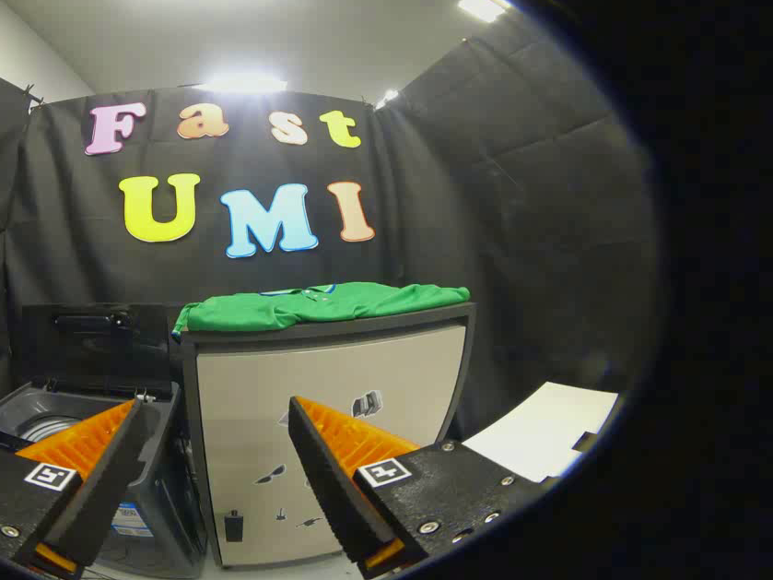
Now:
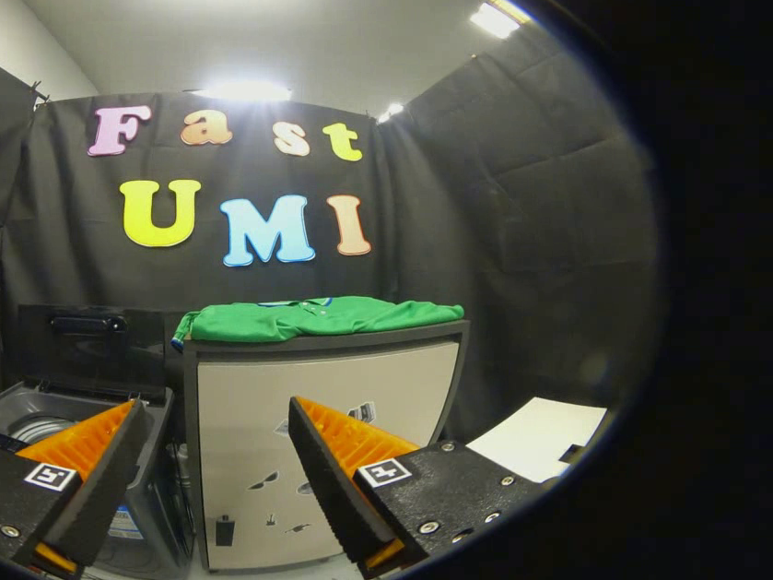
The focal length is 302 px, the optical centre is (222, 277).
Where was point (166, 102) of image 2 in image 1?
[160, 98]
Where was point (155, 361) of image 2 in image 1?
[160, 356]
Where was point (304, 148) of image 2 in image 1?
[302, 137]
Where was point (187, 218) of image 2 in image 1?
[188, 211]
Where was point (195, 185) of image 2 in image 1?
[194, 179]
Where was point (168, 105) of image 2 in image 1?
[162, 101]
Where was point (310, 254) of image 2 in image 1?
[313, 242]
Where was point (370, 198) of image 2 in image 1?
[371, 184]
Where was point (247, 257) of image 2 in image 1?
[250, 248]
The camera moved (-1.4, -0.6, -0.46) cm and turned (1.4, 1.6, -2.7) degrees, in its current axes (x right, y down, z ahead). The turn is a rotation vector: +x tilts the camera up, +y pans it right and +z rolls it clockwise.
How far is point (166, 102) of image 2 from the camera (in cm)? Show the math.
In image 1: (160, 98)
Lens distortion: too large to triangulate
Depth by eye ≈ 118.6 cm
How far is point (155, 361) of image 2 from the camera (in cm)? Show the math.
In image 1: (160, 356)
Lens distortion: too large to triangulate
Depth by eye ≈ 56.9 cm
